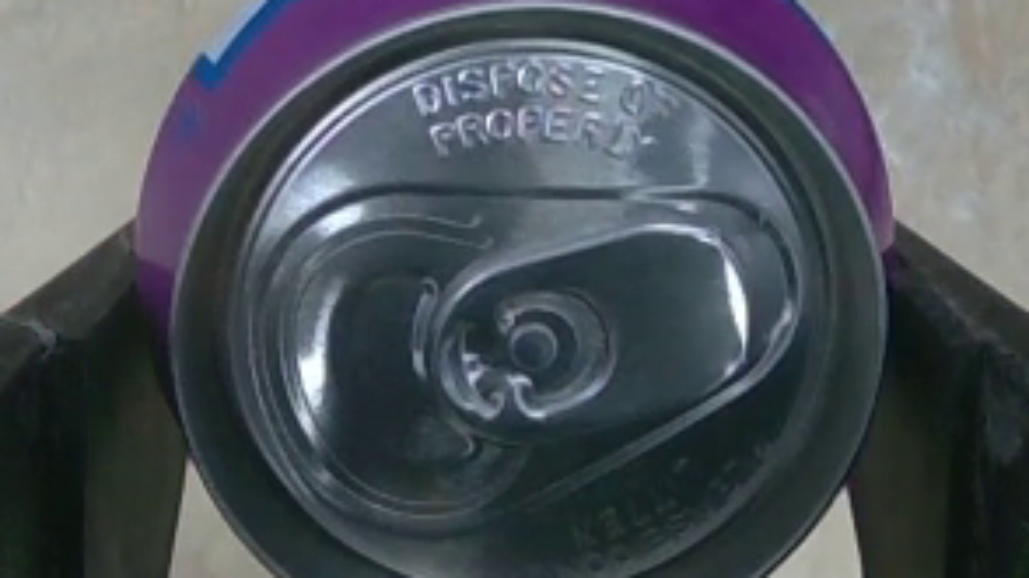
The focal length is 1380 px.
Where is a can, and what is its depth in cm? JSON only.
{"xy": [516, 211], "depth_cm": 10.7}
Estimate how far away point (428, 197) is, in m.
0.11
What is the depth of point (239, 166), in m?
0.11
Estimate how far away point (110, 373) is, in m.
0.11
